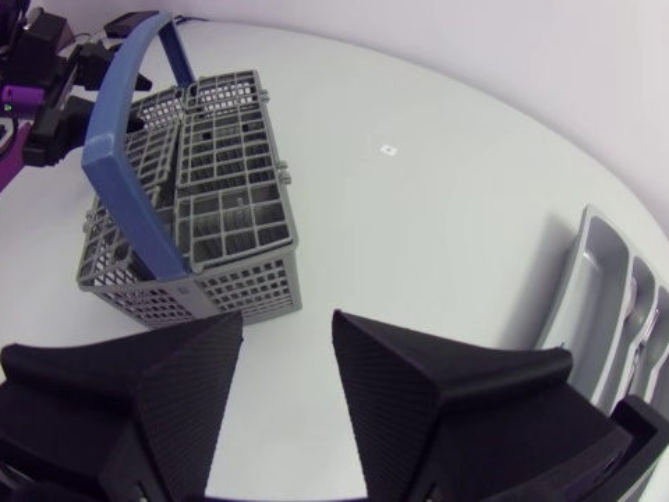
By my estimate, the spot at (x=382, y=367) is 8.5 cm from the camera.
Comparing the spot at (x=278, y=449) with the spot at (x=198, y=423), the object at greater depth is the spot at (x=278, y=449).
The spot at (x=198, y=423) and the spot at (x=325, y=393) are 18.0 cm apart.
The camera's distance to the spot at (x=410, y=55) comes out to 52.0 cm.
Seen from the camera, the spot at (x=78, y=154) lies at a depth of 39.1 cm.
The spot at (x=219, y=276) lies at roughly 17.4 cm from the camera.
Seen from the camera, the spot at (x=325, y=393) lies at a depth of 24.5 cm.
